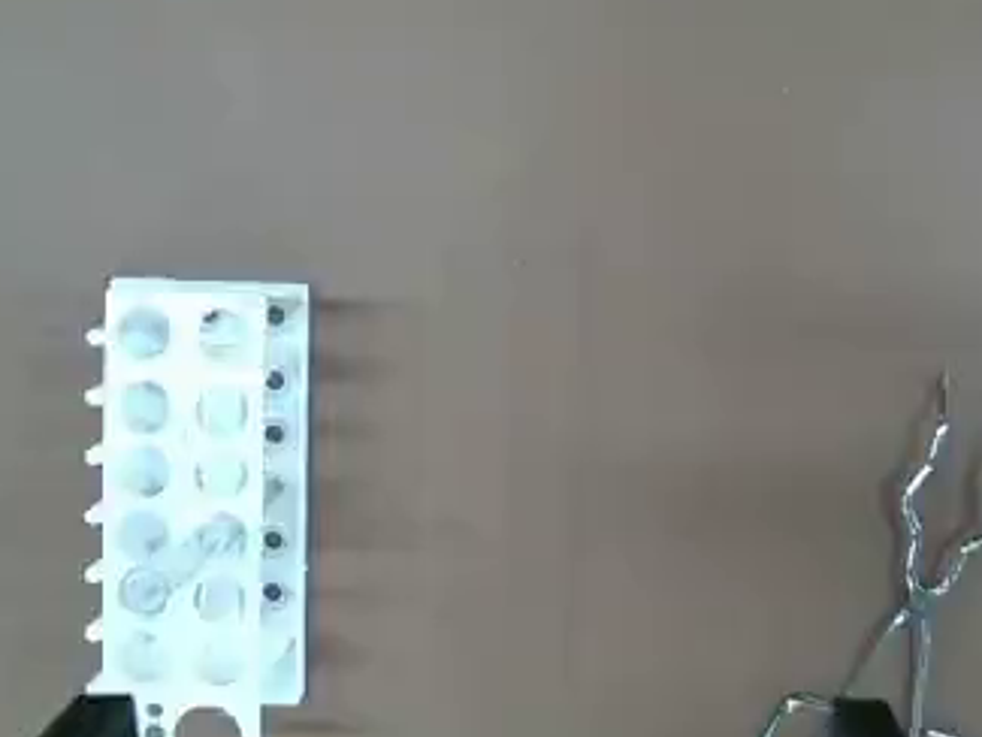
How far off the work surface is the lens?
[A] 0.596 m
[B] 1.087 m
A

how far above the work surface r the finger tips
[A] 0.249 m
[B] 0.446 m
B

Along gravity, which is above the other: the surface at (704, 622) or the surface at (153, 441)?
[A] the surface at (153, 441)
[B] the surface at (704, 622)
A

